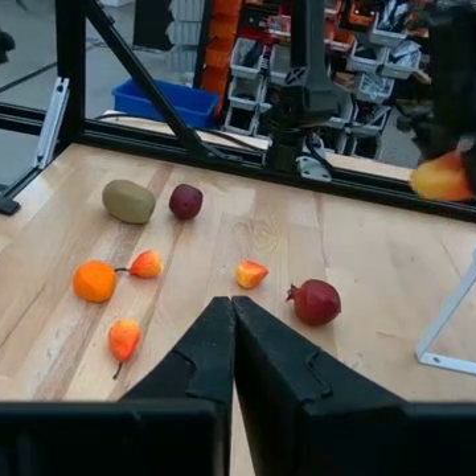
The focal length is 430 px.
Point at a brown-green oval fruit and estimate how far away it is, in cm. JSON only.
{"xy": [127, 198], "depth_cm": 54.3}
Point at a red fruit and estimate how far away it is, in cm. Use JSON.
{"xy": [315, 296], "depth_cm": 43.6}
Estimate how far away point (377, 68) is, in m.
1.993
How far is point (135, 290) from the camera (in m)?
0.460
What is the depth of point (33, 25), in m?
4.308
